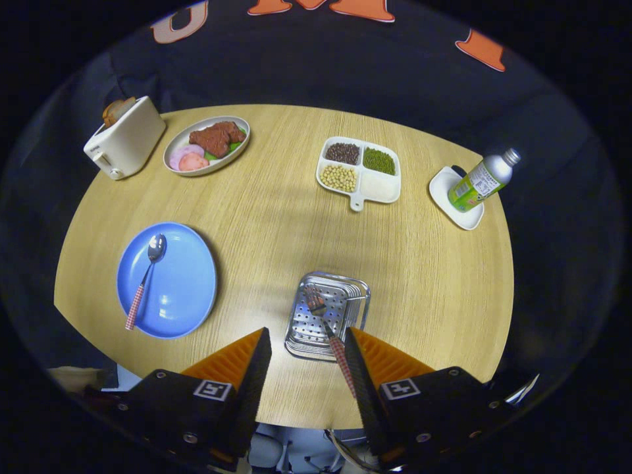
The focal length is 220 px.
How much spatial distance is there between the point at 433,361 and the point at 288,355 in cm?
23.2

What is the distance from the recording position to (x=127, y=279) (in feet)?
0.832

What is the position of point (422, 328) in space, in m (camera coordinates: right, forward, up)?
(0.164, 0.272, -0.158)

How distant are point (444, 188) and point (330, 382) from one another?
0.433m

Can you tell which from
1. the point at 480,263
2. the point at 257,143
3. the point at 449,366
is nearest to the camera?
the point at 449,366

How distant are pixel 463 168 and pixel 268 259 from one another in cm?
49.7

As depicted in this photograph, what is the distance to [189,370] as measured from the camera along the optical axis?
0.244ft

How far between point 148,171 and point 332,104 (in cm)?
53.0

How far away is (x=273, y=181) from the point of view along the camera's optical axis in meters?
0.355

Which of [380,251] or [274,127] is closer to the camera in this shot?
[380,251]

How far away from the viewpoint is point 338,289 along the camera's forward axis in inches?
10.86

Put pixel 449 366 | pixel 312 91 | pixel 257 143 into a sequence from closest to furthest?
pixel 449 366 → pixel 257 143 → pixel 312 91

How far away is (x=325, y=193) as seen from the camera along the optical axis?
1.148 ft

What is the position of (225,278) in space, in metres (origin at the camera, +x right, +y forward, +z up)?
(-0.130, 0.287, -0.068)

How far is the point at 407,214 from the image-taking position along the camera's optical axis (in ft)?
1.128

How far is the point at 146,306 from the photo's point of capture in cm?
24.8

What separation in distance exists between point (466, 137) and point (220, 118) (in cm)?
70.3

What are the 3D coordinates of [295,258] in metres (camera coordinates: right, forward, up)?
(-0.029, 0.305, -0.035)

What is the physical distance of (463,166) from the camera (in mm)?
414

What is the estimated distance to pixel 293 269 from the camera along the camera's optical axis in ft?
0.979

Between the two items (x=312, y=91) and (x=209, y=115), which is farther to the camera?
(x=312, y=91)

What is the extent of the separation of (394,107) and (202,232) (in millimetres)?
603
